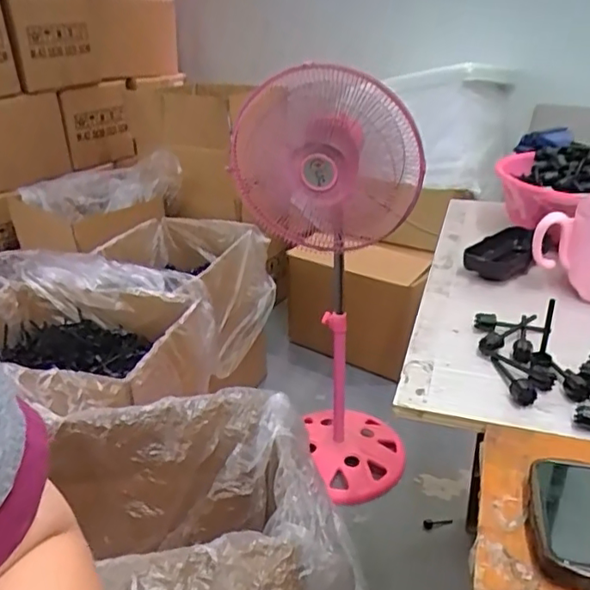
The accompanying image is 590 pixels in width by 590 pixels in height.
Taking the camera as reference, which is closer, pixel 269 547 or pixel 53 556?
pixel 53 556

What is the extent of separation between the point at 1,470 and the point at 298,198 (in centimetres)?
86.9

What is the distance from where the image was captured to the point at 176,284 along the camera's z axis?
1.20 metres

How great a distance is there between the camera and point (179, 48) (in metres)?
2.47

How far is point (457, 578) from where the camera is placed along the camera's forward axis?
1055mm

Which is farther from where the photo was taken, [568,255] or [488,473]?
[568,255]

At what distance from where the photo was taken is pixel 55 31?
206.2cm

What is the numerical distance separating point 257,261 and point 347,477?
0.58 meters

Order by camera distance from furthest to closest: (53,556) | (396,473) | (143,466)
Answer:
(396,473) > (143,466) > (53,556)

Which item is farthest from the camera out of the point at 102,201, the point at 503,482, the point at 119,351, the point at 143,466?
the point at 102,201

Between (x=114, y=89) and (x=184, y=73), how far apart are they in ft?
1.03

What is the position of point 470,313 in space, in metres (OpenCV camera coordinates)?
(0.155, 0.016, 0.519)

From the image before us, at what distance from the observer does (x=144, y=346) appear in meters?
1.22

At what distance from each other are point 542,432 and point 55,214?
1.74 m

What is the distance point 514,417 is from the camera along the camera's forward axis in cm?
40.7

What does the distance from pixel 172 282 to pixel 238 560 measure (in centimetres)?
70.3

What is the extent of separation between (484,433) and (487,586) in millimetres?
125

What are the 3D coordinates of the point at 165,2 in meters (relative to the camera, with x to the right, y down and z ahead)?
(-0.538, -1.217, 2.441)

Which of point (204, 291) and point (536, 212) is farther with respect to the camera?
point (204, 291)

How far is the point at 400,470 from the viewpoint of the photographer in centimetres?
134.4

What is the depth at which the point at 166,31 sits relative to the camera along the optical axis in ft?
8.12

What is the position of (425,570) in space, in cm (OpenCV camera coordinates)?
(24.2, 51.2, 109.2)

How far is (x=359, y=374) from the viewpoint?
1699 millimetres
